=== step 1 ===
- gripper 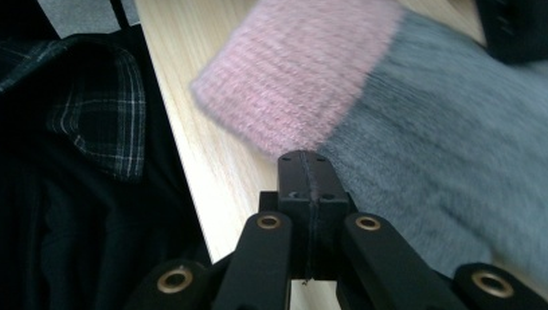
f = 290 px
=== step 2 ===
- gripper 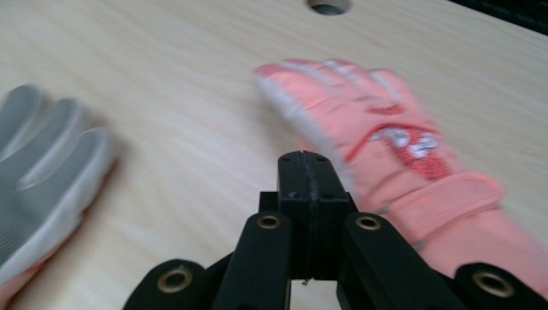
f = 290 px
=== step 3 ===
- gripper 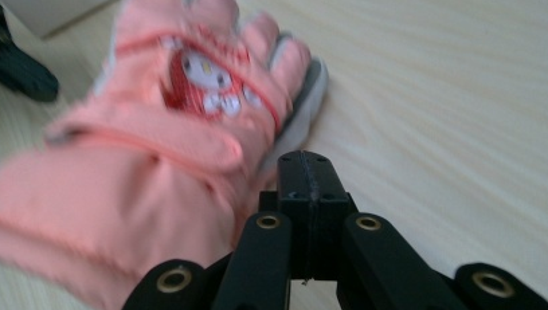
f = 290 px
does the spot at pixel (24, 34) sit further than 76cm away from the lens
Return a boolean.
False
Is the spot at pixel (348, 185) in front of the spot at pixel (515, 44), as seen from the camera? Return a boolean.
True
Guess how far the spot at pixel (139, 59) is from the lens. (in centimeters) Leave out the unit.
16.0
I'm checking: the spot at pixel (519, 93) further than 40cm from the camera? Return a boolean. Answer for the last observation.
False
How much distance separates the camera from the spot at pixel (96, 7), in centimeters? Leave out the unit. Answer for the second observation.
30.1
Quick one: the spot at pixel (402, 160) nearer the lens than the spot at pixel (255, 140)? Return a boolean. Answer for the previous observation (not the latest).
True
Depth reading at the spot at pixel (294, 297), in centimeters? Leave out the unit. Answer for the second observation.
16.5
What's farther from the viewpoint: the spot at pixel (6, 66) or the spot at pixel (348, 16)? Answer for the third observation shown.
spot at pixel (348, 16)
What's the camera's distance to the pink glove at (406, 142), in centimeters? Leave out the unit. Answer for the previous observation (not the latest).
16.6
